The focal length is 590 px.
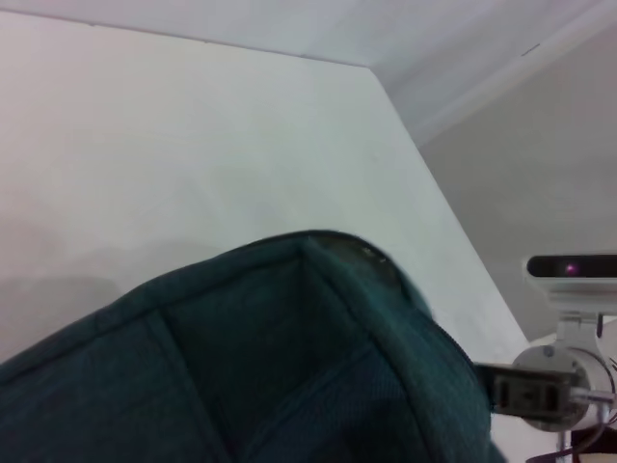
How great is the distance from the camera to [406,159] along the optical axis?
2.680 feet

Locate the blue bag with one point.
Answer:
(271, 367)

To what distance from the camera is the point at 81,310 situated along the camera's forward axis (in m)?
0.340

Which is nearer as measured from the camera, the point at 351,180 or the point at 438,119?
the point at 351,180

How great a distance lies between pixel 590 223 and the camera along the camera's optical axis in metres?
1.392

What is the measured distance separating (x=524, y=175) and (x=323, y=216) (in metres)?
1.008

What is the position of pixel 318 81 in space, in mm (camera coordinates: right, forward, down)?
(20, 716, -186)

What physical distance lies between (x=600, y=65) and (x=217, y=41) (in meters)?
1.066

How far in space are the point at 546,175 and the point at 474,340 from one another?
2.732 feet

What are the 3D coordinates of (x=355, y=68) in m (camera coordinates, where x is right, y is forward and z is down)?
(0.074, 0.826, -0.232)

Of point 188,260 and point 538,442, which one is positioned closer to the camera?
point 188,260

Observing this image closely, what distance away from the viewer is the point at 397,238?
68.6 cm

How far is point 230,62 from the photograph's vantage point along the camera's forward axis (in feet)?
1.911

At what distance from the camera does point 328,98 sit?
0.714 m

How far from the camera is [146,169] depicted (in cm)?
42.8

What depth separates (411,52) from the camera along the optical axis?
2.878 feet

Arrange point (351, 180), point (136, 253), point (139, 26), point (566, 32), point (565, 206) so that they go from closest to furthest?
point (136, 253) < point (139, 26) < point (351, 180) < point (566, 32) < point (565, 206)

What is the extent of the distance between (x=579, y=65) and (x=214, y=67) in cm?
107.5
